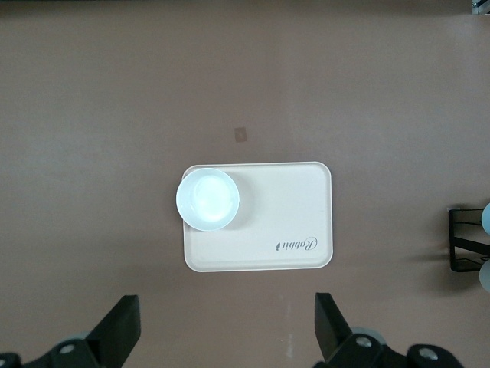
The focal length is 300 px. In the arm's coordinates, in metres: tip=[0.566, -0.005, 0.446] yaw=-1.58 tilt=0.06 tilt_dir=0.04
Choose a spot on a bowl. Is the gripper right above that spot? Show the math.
Bowl: at (208, 195)
Spot straight below the gripper: (243, 210)
Offset right in the image ≈ -0.069 m
Offset up in the image ≈ 0.033 m
Image right, in the arm's axes = (cos(yaw), sin(yaw)) = (cos(-1.58), sin(-1.58)) = (-0.009, -1.000)
Image up, in the arm's axes = (-sin(yaw), cos(yaw)) = (1.000, -0.009)
Move = offset right · image right + offset up · image up = -0.069 · (-0.009, -1.000) + 0.033 · (1.000, -0.009) = (0.034, 0.069) m
New position = tip + move = (0.566, -0.005) + (0.034, 0.069) = (0.600, 0.064) m
Length of the move = √(0.034² + 0.069²) = 0.077 m
Lined up (within 0.02 m)? 0.077 ≥ 0.02, so no
